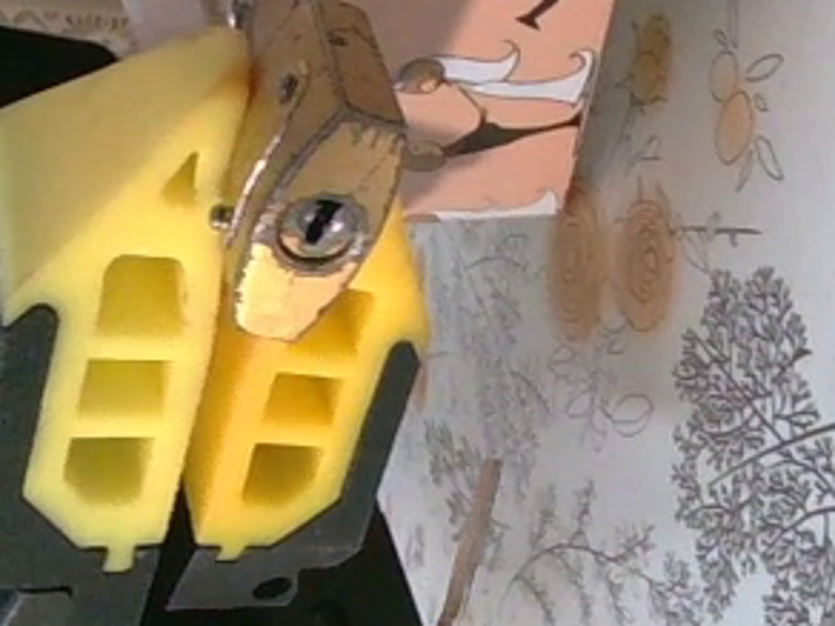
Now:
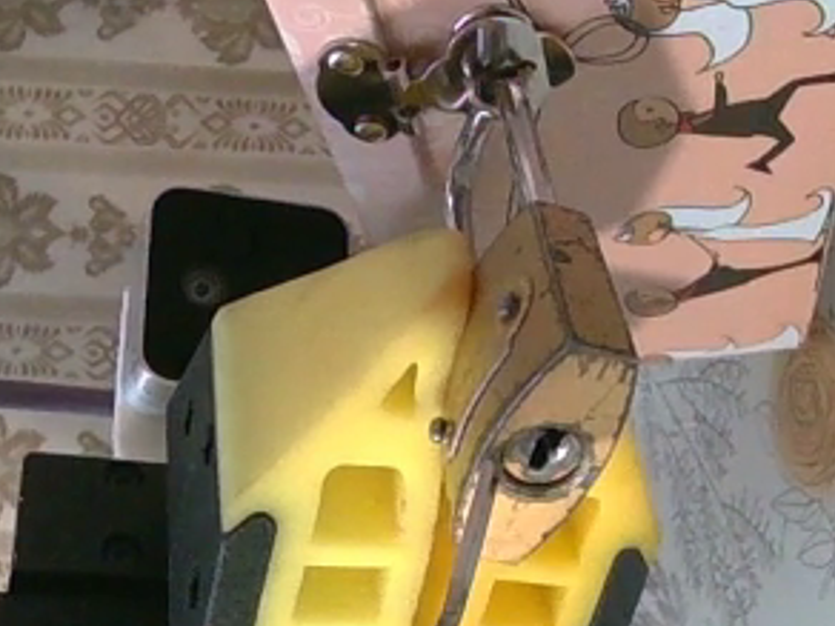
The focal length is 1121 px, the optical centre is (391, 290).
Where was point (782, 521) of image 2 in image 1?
[554, 379]
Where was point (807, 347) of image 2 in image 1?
[569, 209]
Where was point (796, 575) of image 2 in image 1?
[564, 429]
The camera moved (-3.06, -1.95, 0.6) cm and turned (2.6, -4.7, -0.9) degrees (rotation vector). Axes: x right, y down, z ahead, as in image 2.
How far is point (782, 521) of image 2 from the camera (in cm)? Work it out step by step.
Same point in image 1: (554, 379)
Lens distortion: small
With the camera's turn undone = (554, 379) rotated by (-2.6, 4.7, 0.9) degrees = (648, 436)
Shift in x = 648 − 782 = -134 px
Pixels from centre = 648 − 391 = 257 px
Depth = (focal length × move right − pixels from centre × move ahead) ÷ shift = (1121 × (-3.06) − 257 × 0.6) ÷ (-134) = (-3430.26 − 154.2) ÷ (-134) = -3584.46 ÷ (-134) = 26.7 cm
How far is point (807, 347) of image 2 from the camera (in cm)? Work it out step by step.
Same point in image 1: (569, 209)
Lens distortion: small
With the camera's turn undone = (569, 209) rotated by (-2.6, 4.7, 0.9) degrees = (665, 263)
Shift in x = 665 − 807 = -142 px
Pixels from centre = 665 − 391 = 274 px
Depth = (focal length × move right − pixels from centre × move ahead) ÷ shift = (1121 × (-3.06) − 274 × 0.6) ÷ (-142) = (-3430.26 − 164.4) ÷ (-142) = -3594.66 ÷ (-142) = 25.3 cm
